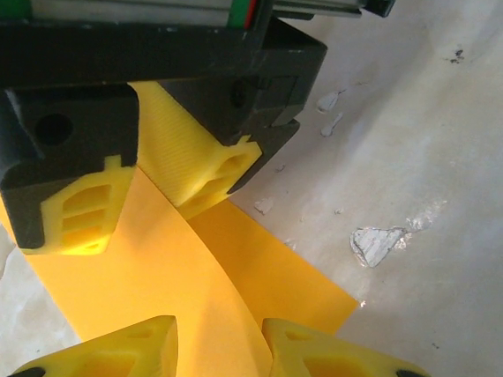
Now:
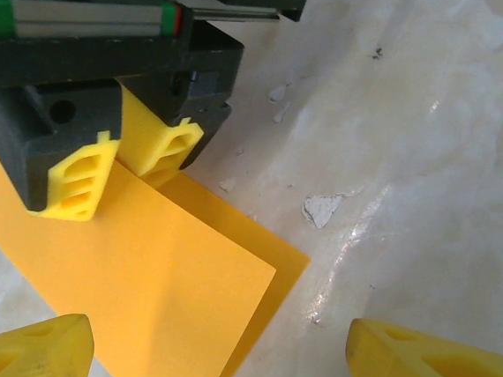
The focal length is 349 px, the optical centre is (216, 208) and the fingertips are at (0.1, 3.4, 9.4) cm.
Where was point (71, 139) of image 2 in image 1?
[67, 166]
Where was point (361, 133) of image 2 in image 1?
[430, 155]
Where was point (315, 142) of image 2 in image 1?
[371, 162]
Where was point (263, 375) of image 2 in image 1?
out of view
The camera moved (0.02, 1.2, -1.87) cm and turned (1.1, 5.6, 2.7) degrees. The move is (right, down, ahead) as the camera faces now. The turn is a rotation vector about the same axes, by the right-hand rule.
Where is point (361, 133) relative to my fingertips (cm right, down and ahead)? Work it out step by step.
Same point in image 1: (430, 155)
Lens distortion: small
Without the rotation = (430, 155) rotated by (-1.1, -5.6, -2.7) degrees = (383, 156)
Shift in y = 156 - 133 = 23 px
Pixels from centre = 156 - 208 = -52 px
Depth = (focal length * move down - pixels from centre * move ahead) / shift = (349 * 1.2 - (-52) * (-1.87)) / 23 = (418.8 - 97.24) / 23 = 321.56 / 23 = 14.0 cm
Right of the camera = (x - centre x) * depth / focal length = (361 - 216) * 14.0 / 349 = 5.8 cm
Down from the camera = (y - centre y) * depth / focal length = (133 - 208) * 14.0 / 349 = -3.0 cm
From the fingertips = (right, down, depth) - fingertips = (5.8, -3.0, 14.0) - (0.1, 3.4, 9.4) = (5.7, -6.4, 4.6) cm
Between the fingers? no
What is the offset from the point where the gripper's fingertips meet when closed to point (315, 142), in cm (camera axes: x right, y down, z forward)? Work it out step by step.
Same point in image 1: (371, 162)
Lens distortion: small
Without the rotation = (371, 162) rotated by (-1.1, -5.6, -2.7) degrees = (329, 164)
Shift in y = 164 - 142 = 22 px
Pixels from centre = 164 - 208 = -44 px
Depth = (focal length * move down - pixels from centre * move ahead) / shift = (349 * 1.2 - (-44) * (-1.87)) / 22 = (418.8 - 82.28) / 22 = 336.52 / 22 = 15.3 cm
Right of the camera = (x - centre x) * depth / focal length = (315 - 216) * 15.3 / 349 = 4.3 cm
Down from the camera = (y - centre y) * depth / focal length = (142 - 208) * 15.3 / 349 = -2.9 cm
From the fingertips = (right, down, depth) - fingertips = (4.3, -2.9, 15.3) - (0.1, 3.4, 9.4) = (4.2, -6.3, 5.9) cm
Between the fingers? no
